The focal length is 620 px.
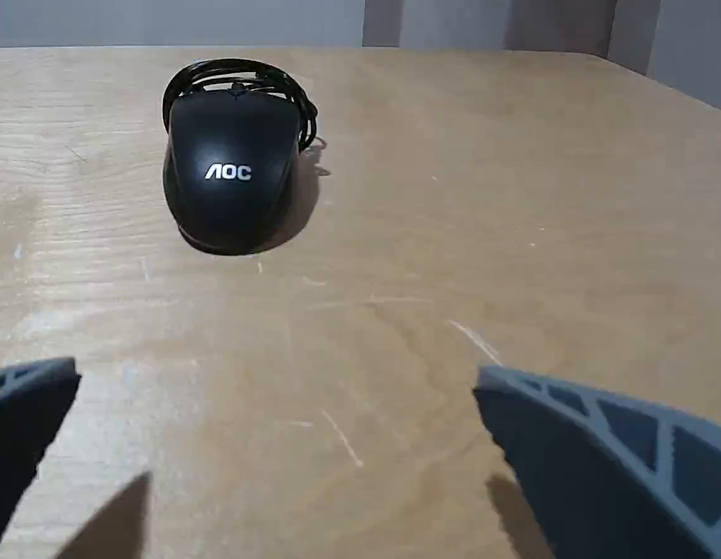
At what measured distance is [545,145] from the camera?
363mm

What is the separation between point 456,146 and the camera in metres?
0.35

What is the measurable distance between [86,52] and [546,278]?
1.524 ft

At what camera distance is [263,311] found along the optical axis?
202mm

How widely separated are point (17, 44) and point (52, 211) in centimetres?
136.8

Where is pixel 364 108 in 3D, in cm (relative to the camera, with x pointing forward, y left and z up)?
(40.2, -0.5, 11.2)

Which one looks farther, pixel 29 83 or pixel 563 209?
pixel 29 83

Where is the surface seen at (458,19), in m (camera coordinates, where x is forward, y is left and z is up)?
(1.583, -0.276, 0.684)

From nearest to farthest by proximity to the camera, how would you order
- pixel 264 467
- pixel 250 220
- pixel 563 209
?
1. pixel 264 467
2. pixel 250 220
3. pixel 563 209

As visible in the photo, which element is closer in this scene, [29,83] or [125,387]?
[125,387]

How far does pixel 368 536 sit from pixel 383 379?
2.02 inches

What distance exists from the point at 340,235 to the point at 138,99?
22.6cm

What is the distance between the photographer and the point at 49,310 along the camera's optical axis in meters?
0.19

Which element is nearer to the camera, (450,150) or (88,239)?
(88,239)

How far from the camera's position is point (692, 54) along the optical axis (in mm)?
1602

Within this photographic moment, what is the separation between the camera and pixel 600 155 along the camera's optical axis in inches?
14.10

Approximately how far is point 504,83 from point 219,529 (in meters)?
0.44

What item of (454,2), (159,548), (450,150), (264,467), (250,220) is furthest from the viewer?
(454,2)

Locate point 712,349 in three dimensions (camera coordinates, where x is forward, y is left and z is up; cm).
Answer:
(20.5, -11.6, -2.4)

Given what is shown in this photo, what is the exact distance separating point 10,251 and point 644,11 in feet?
5.75

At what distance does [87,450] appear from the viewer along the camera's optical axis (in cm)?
14.5

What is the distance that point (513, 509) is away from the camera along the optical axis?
0.14 meters

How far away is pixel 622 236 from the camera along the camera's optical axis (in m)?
0.27
